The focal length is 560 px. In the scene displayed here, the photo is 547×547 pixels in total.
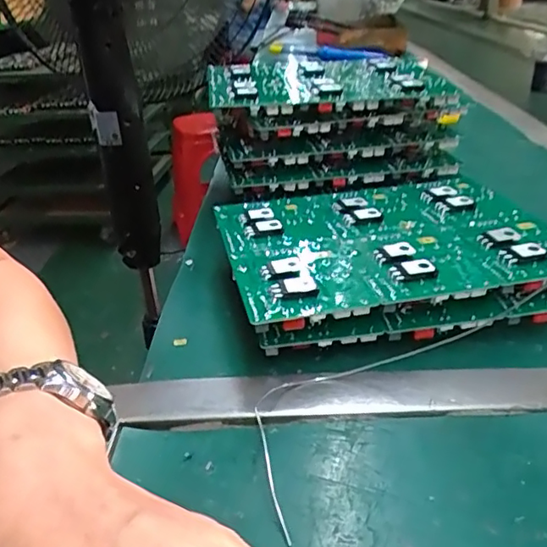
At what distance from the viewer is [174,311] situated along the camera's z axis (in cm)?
40.0

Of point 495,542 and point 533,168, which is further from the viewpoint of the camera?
point 533,168

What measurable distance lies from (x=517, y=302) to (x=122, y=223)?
0.64 metres

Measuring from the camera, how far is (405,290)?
316mm

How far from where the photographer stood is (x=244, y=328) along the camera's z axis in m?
0.37

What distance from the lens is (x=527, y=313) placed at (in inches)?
13.05

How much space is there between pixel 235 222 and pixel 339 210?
0.256ft

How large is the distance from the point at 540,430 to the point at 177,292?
0.864 feet

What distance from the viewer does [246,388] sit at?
31.1 centimetres

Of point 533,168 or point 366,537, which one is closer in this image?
point 366,537

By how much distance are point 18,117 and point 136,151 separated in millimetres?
1884

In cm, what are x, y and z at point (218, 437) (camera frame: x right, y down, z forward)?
(-2.9, 8.6, 29.2)

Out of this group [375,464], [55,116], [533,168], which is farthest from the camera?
[55,116]

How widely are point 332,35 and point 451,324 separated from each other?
1.29m

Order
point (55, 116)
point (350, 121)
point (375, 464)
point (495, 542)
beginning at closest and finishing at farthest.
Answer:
point (495, 542)
point (375, 464)
point (350, 121)
point (55, 116)

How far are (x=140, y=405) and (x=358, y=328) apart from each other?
0.425 ft

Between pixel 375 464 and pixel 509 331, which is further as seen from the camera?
pixel 509 331

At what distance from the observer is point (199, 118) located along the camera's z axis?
228.7cm

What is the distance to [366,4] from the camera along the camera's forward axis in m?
1.67

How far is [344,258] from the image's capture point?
0.35 m

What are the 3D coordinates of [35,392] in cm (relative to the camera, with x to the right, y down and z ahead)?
(-9.1, 4.5, 21.3)

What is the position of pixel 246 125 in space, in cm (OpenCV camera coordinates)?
(-2.4, -13.4, 50.6)

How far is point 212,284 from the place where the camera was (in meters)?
0.44
